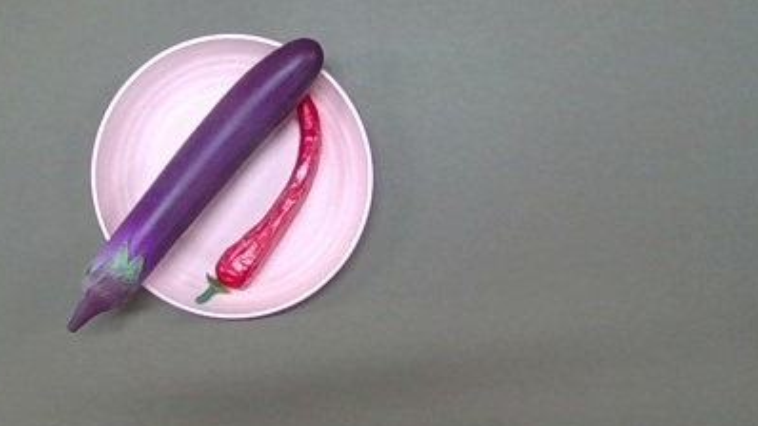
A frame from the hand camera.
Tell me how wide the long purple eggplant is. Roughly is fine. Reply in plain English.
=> To grasp the long purple eggplant, the gripper must open about 0.03 m.
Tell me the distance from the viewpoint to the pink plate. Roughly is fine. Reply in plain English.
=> The scene depth at the pink plate is 0.52 m.
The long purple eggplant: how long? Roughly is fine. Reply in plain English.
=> Along its longest axis, the long purple eggplant measures 0.25 m.
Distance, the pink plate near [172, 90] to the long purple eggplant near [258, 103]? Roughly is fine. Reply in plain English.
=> The pink plate near [172, 90] and the long purple eggplant near [258, 103] are 0.09 m apart.
